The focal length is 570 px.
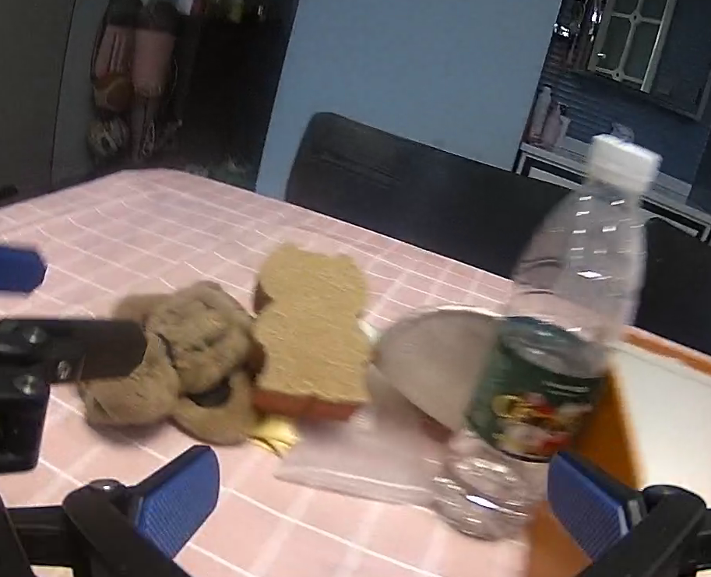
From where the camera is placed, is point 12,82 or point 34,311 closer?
point 34,311

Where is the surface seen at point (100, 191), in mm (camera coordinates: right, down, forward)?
(-331, -127, 702)

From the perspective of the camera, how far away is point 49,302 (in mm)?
429

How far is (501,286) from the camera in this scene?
2.324ft

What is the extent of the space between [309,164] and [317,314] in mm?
525

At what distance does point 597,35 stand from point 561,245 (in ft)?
7.926

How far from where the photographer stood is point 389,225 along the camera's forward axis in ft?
2.693

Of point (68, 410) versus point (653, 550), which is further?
point (68, 410)

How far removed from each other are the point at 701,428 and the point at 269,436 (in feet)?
0.940

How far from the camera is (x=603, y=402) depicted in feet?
0.882

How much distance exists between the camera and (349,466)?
0.341 meters

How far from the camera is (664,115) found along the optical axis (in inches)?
88.06

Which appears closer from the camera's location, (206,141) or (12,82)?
(12,82)

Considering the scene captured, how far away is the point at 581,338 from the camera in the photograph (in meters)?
0.259

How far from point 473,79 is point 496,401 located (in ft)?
6.066

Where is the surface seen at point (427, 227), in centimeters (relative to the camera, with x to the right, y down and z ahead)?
(10.2, -8.6, 82.0)

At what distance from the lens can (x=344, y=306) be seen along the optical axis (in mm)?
381
